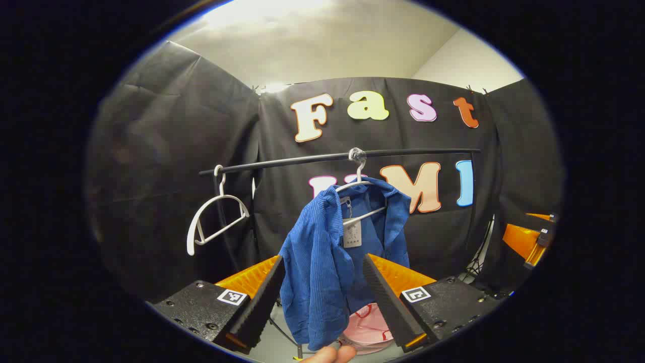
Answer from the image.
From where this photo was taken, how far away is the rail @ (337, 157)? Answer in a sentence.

The rail @ (337, 157) appears at a camera distance of 37.4 cm.

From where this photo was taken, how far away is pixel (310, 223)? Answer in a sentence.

Pixel (310, 223) appears at a camera distance of 27.2 cm.

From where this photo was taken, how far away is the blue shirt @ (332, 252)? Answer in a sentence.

The blue shirt @ (332, 252) appears at a camera distance of 29.4 cm.

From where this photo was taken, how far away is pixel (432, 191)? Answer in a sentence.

Pixel (432, 191) appears at a camera distance of 72.2 cm.

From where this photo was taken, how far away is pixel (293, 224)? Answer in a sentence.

Pixel (293, 224) appears at a camera distance of 89.8 cm.

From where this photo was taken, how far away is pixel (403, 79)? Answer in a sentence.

Pixel (403, 79) appears at a camera distance of 81.4 cm.

